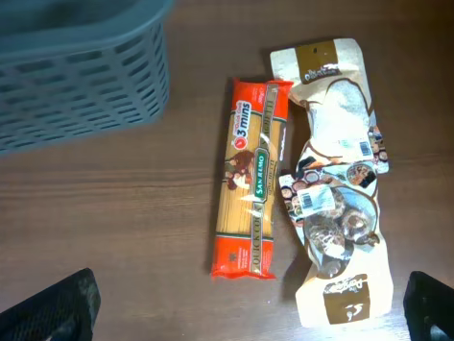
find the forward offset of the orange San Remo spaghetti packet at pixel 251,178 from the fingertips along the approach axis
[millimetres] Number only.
330
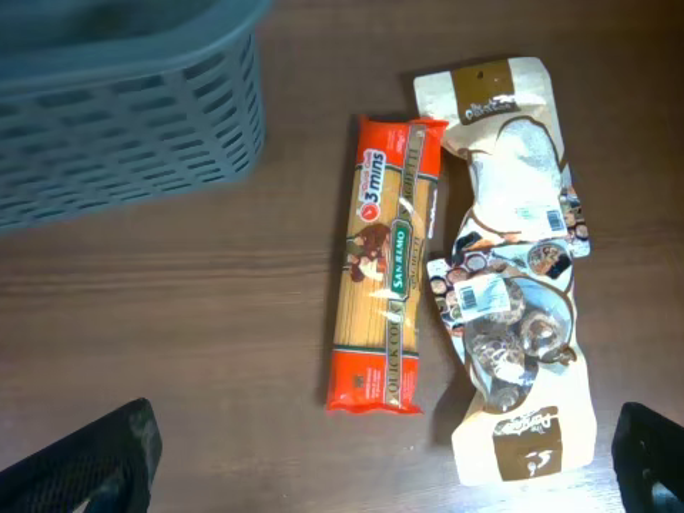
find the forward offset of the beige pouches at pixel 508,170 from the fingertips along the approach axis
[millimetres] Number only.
411
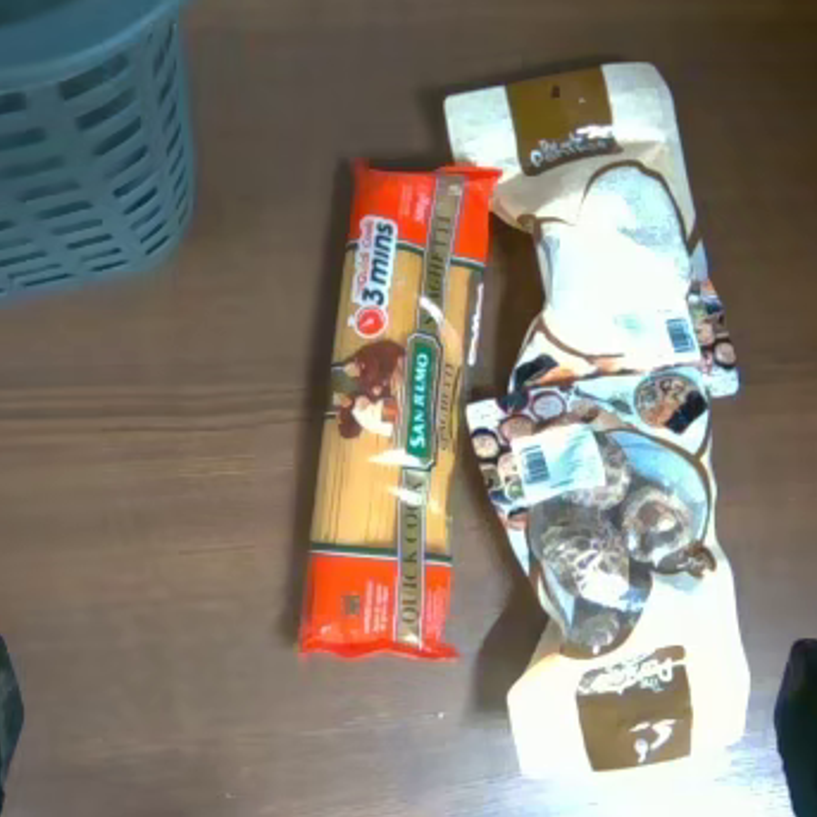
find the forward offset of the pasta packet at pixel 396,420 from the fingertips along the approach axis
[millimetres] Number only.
325
